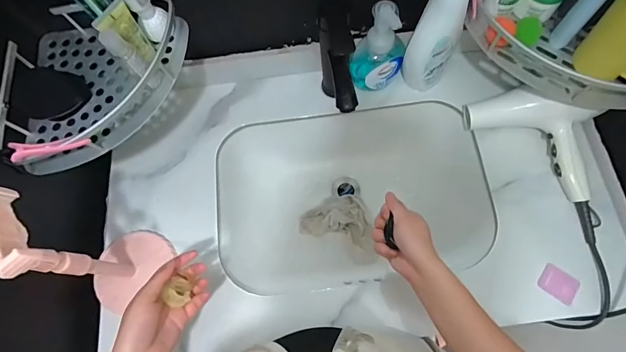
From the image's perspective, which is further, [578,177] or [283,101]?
[283,101]

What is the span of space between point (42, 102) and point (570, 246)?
77.8cm

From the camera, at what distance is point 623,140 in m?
0.518

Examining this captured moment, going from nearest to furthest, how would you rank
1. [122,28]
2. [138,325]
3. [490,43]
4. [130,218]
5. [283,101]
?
[138,325] < [122,28] < [490,43] < [130,218] < [283,101]

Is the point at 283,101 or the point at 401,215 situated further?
the point at 283,101

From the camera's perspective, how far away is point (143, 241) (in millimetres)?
545

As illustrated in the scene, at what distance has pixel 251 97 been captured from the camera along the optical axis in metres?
0.646

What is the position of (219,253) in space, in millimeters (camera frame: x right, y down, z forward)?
(-148, 124, 563)

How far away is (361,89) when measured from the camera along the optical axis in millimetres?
626

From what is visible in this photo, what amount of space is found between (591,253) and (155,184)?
682 mm

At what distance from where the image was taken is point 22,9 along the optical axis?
0.457 meters

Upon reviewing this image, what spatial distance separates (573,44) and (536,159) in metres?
0.168

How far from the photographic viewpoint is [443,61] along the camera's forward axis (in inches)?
21.81

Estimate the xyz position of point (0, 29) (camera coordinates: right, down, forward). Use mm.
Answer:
(-371, -174, 433)

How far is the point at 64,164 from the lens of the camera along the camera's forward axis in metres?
0.464

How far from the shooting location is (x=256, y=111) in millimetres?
643

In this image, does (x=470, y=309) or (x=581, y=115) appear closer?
(x=470, y=309)

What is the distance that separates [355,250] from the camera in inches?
24.65

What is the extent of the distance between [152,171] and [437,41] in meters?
0.491

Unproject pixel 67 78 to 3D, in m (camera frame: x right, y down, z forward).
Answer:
(-0.333, -0.132, 0.491)

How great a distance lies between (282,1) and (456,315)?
50.7 cm

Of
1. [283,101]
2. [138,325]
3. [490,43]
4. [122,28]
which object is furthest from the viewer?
[283,101]

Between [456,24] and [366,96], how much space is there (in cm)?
19.0
